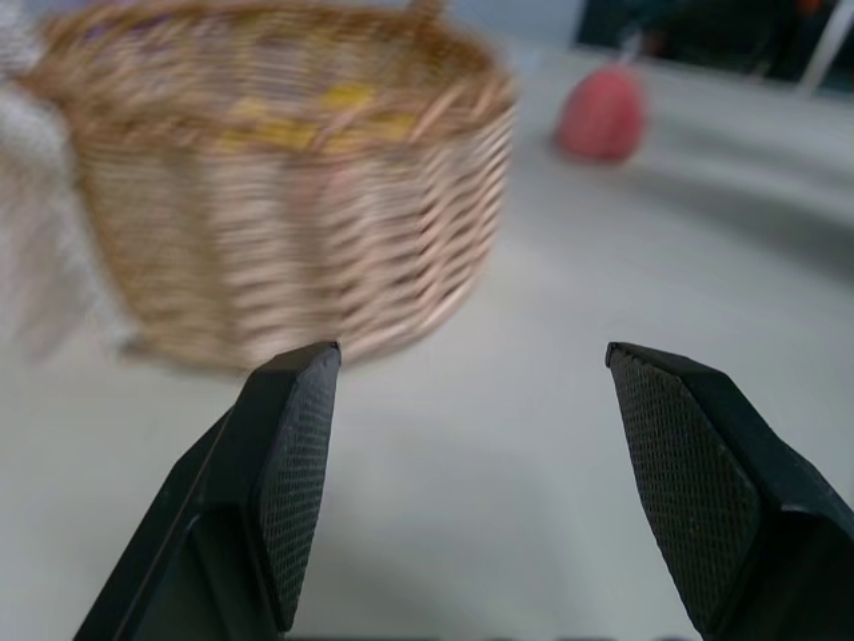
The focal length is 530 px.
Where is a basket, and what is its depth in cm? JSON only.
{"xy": [291, 160], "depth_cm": 15.5}
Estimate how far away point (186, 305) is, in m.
0.176
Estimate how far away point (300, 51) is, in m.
0.294
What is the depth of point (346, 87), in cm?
29.6
